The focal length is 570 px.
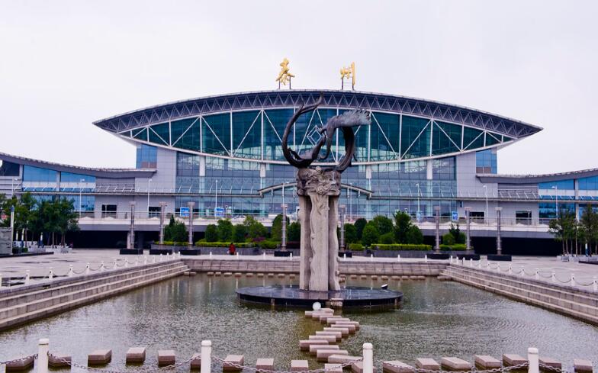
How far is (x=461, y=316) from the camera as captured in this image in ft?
70.2

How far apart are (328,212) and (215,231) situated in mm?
36779

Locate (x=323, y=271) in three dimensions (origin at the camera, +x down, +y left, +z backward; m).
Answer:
(3.74, -1.06, -25.14)

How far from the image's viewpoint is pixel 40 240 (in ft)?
228

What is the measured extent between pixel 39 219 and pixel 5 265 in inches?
1076

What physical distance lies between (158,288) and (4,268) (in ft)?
31.8

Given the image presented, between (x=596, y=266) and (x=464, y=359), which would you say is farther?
(x=596, y=266)

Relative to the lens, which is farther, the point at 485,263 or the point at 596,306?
the point at 485,263

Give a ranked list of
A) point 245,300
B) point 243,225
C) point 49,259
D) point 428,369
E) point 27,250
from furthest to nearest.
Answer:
1. point 243,225
2. point 27,250
3. point 49,259
4. point 245,300
5. point 428,369

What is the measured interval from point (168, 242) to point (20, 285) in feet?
134

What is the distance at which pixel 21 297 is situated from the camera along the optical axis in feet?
61.0

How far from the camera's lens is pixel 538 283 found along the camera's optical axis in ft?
86.2

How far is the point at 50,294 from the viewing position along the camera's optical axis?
68.5 ft

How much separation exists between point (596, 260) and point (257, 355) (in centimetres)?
4746

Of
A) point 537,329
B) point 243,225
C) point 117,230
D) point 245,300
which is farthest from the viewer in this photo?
point 117,230

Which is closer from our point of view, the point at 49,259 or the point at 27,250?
the point at 49,259

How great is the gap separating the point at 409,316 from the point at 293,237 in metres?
36.2

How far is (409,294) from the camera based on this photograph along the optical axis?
1132 inches

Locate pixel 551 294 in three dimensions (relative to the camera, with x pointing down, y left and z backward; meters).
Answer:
(4.63, -10.84, -24.45)

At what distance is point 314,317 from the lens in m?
19.8

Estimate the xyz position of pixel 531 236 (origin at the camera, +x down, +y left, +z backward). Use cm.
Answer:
(637, -2982, -7300)

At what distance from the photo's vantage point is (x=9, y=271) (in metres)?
29.1

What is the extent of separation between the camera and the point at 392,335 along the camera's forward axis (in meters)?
17.4
